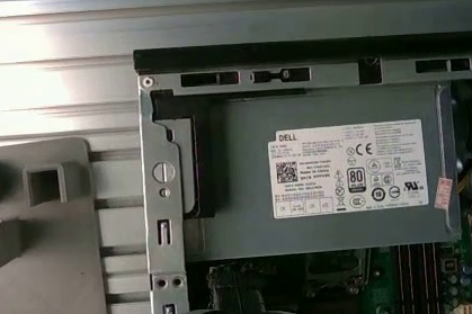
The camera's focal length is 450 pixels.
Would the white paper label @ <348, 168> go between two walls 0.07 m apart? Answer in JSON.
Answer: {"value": true}
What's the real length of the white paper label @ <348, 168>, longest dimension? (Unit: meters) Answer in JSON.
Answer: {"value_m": 0.077}
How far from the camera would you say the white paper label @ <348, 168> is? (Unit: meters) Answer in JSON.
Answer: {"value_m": 0.218}
